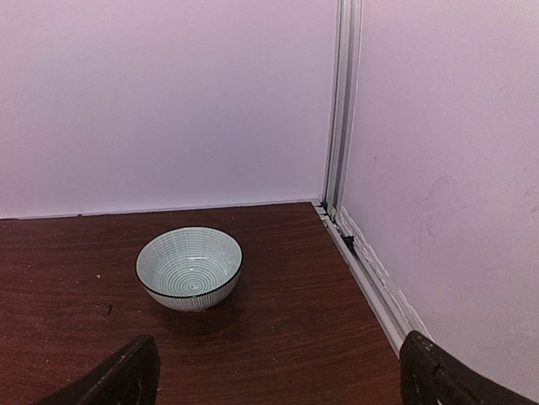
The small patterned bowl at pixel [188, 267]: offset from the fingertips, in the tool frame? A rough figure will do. left 99mm, down 105mm and forward 188mm
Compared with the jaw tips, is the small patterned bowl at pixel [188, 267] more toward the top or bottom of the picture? top
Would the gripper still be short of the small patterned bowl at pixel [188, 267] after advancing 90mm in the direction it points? yes
